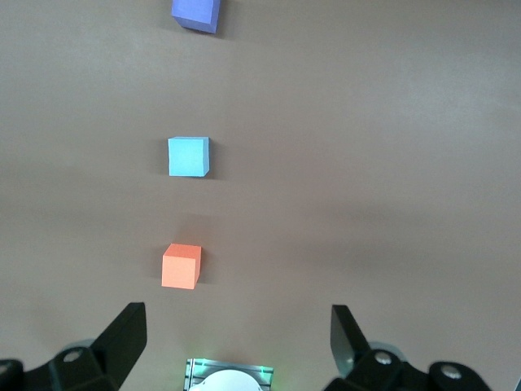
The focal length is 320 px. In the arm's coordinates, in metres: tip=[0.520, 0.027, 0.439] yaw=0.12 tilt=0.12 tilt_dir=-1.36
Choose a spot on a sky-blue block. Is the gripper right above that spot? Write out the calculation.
Sky-blue block: pixel (189, 152)
Where the gripper would land: (251, 174)
Error right in the image ≈ -0.102 m
Error up in the image ≈ 0.048 m
Image right, in the arm's axes = (cos(yaw), sin(yaw)) = (cos(0.12), sin(0.12)) = (0.993, 0.120)
Image up, in the arm's axes = (-sin(yaw), cos(yaw)) = (-0.120, 0.993)
Move = error right * image right + error up * image up = -0.102 * (0.993, 0.120) + 0.048 * (-0.120, 0.993) = (-0.107, 0.035) m
Goal = tip + move = (0.520, 0.027) + (-0.107, 0.035) = (0.413, 0.062) m
Length of the move = sqrt((-0.107)^2 + 0.035^2) = 0.113 m
Lined up (within 0.02 m)? 0.113 >= 0.02, so no
